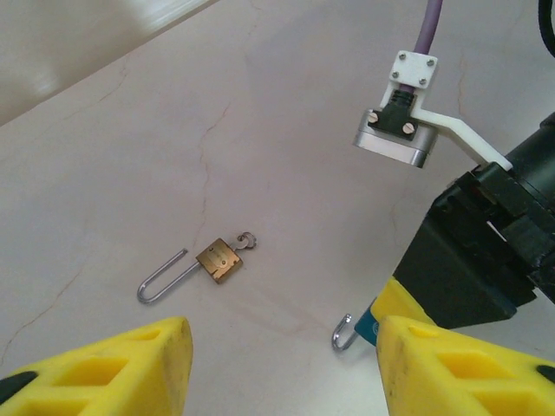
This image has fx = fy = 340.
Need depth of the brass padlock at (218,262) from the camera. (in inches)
10.4 inches

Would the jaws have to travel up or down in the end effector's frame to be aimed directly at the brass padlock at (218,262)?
down

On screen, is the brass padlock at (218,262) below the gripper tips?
no

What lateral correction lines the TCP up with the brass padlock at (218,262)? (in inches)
1.9 inches left

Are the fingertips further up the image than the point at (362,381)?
yes

